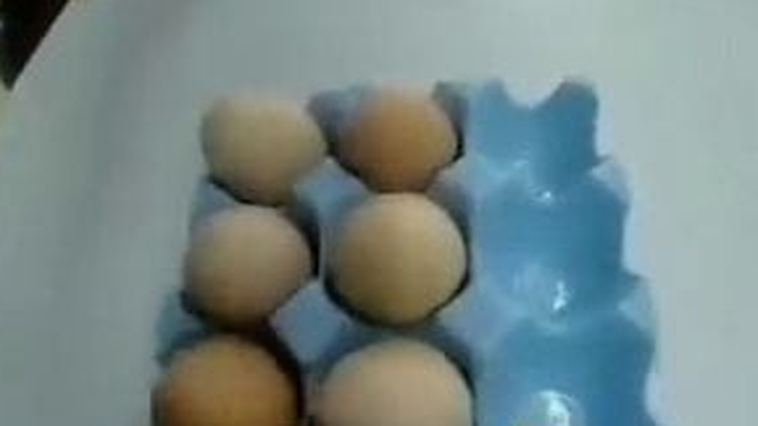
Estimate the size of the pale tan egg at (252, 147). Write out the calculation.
Physical size ≈ 4.0 cm
Edges: (220, 183), (297, 100)
Apparent size = √((297 − 220)² + (183 − 100)²) = 113 px
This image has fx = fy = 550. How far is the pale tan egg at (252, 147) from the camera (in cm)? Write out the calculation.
Distance from the camera = focal length × physical size / apparent size = 550 × 4.0 / 113 = 19.5 cm
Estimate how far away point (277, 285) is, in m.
0.149
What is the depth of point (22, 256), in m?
0.214
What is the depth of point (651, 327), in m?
0.137
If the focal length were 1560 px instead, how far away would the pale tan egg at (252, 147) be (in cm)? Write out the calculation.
Distance from the camera = focal length × physical size / apparent size = 1560 × 4.0 / 113 = 55.2 cm
